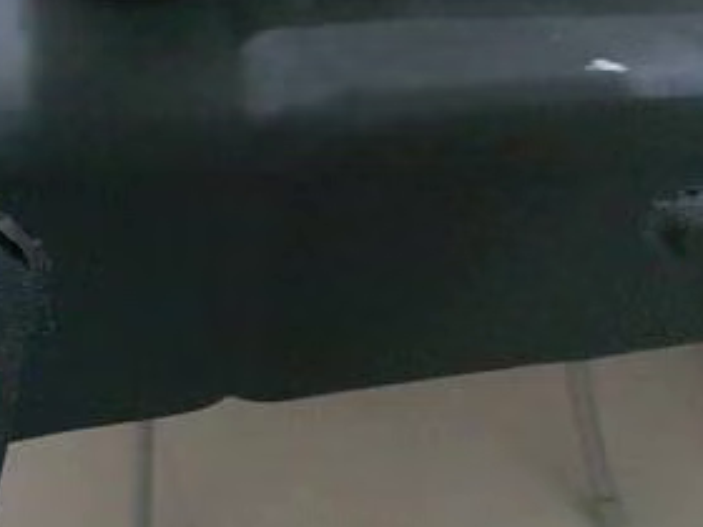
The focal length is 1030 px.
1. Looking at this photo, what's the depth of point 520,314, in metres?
Point 520,314 sits about 0.322 metres away.
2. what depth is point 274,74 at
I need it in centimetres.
Around 26.3 centimetres.
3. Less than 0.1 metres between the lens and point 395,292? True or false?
false
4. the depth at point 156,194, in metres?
Maybe 0.256 metres.
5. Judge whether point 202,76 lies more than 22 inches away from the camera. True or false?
false
